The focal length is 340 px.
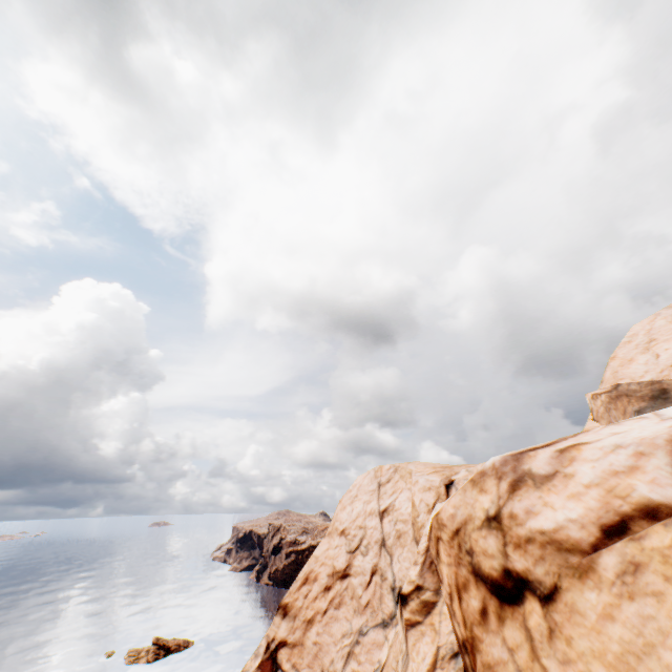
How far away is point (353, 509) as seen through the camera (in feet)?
155

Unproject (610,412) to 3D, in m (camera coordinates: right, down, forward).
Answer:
(22.31, 6.18, 27.30)

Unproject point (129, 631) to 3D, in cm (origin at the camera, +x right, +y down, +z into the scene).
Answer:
(-3988, 5712, 6494)

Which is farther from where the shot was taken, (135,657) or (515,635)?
(135,657)

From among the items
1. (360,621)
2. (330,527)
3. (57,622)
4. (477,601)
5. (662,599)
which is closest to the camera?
(662,599)

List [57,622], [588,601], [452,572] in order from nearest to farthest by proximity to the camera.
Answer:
[588,601], [452,572], [57,622]

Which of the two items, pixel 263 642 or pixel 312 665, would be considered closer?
pixel 312 665

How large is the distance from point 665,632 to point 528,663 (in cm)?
415

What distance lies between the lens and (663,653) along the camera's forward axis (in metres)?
7.09

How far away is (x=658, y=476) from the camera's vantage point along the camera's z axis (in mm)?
8938

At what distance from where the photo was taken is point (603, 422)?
92.1ft

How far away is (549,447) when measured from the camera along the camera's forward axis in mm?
11383

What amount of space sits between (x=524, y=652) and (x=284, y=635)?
43.5 metres

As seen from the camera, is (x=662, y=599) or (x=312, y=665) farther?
(x=312, y=665)

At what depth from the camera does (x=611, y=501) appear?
9.38 metres

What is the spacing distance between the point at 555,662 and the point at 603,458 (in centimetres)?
554

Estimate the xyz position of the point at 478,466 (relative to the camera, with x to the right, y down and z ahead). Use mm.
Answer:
(13960, 12827, 32969)

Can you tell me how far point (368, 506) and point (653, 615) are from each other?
137 ft

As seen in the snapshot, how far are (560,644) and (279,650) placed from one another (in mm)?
44658

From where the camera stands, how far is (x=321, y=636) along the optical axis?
3816 cm

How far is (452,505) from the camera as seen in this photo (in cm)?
1334

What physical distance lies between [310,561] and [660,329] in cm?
4839

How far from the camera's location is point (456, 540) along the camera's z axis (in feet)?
41.8
